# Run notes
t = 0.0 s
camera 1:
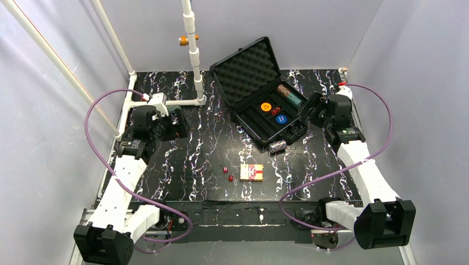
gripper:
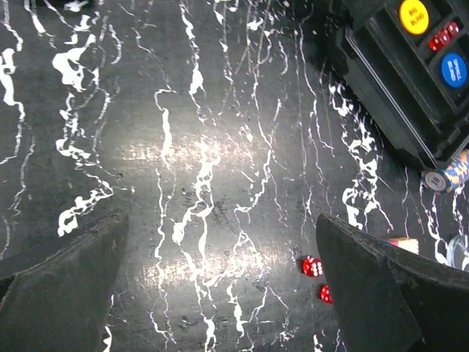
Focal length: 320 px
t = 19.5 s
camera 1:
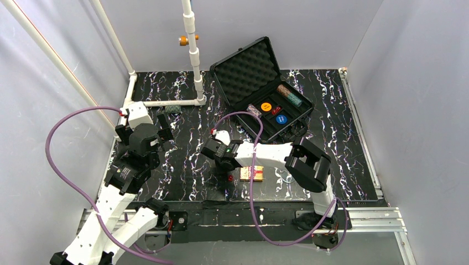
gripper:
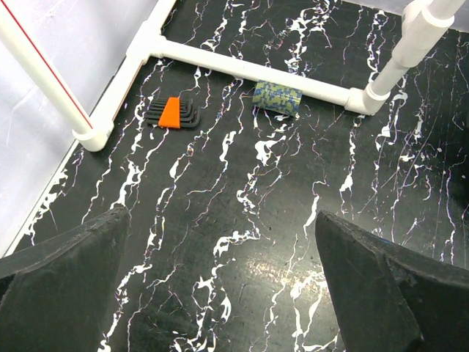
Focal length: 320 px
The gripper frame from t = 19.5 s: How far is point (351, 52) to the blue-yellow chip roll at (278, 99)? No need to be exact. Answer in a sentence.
From point (351, 52) to the blue-yellow chip roll at (278, 99) it is 185 millimetres.
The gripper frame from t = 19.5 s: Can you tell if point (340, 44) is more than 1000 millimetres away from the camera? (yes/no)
No.
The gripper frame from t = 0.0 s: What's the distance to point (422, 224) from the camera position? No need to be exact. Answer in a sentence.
The distance from the camera to point (422, 224) is 441 millimetres.
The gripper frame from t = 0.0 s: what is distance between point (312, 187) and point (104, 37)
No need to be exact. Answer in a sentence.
In the real scene, point (312, 187) and point (104, 37) are separated by 280 millimetres, point to point.
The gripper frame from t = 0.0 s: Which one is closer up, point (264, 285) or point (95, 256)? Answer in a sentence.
In the comparison between point (264, 285) and point (95, 256), the closer to the camera is point (95, 256).
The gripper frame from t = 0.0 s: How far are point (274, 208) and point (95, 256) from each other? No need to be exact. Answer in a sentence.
The Euclidean distance from point (274, 208) to point (95, 256) measures 275 millimetres.
